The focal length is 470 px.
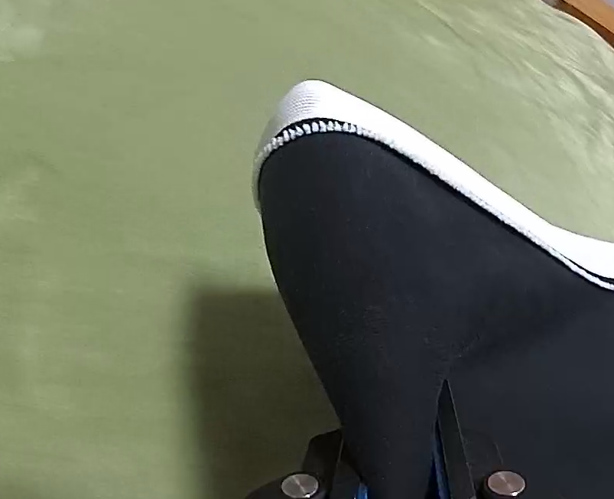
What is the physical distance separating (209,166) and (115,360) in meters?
0.140

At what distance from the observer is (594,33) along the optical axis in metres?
0.960

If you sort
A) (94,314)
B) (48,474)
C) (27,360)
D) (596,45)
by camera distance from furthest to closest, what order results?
1. (596,45)
2. (94,314)
3. (27,360)
4. (48,474)

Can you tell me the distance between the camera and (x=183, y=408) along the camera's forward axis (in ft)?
0.670

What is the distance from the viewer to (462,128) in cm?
43.6

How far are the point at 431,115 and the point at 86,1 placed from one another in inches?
13.75

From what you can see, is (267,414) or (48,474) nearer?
(48,474)

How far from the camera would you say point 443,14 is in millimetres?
604

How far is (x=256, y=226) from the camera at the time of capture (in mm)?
281

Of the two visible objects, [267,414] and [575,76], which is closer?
[267,414]

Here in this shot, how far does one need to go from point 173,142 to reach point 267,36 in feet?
0.578

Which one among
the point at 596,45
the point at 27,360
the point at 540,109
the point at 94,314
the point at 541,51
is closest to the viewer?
the point at 27,360

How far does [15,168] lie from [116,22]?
0.589 feet

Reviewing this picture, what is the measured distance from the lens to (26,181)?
0.795 ft

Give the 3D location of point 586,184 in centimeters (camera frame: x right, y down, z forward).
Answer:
(32.4, -8.1, 48.3)

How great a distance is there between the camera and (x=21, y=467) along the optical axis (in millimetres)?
161

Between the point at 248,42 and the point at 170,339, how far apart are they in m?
0.284

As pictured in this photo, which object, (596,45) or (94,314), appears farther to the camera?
(596,45)

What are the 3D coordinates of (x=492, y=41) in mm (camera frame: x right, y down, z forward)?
(264, -317, 619)

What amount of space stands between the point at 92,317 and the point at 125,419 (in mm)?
52

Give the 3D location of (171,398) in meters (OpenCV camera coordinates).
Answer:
(-0.065, 0.067, 0.205)

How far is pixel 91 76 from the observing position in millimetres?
307

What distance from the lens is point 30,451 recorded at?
16.7 centimetres
